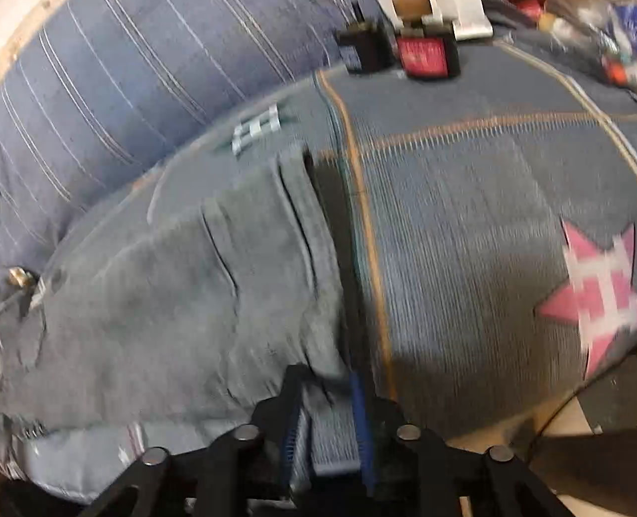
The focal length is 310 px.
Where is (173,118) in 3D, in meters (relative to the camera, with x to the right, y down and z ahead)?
(-0.249, -0.249, 0.453)

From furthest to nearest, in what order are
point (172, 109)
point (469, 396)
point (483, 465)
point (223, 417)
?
point (172, 109), point (223, 417), point (469, 396), point (483, 465)

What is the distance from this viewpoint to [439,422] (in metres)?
0.132

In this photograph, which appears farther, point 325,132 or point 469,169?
point 325,132

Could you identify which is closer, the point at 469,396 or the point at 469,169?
the point at 469,396

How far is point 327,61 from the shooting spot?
435 millimetres

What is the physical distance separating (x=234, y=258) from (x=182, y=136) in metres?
0.411

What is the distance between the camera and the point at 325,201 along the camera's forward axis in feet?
0.687

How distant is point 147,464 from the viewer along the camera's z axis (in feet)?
0.186

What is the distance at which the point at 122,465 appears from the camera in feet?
0.632

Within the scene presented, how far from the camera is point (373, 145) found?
0.727 feet

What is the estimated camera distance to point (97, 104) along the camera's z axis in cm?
39.9

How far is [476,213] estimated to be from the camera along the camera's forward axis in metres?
0.168

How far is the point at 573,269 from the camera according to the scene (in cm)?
13.4

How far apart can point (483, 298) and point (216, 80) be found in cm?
49.1

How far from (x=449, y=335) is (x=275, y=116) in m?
0.286

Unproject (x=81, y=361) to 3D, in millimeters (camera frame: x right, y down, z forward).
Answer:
(-247, 98, 235)

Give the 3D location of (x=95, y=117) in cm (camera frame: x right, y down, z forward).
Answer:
(-40.6, -27.3, 41.1)

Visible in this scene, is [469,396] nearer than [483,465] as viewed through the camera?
No

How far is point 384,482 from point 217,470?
0.135 feet

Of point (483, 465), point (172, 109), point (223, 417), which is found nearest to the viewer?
point (483, 465)

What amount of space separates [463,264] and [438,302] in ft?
0.088

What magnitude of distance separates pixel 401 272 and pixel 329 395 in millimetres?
78
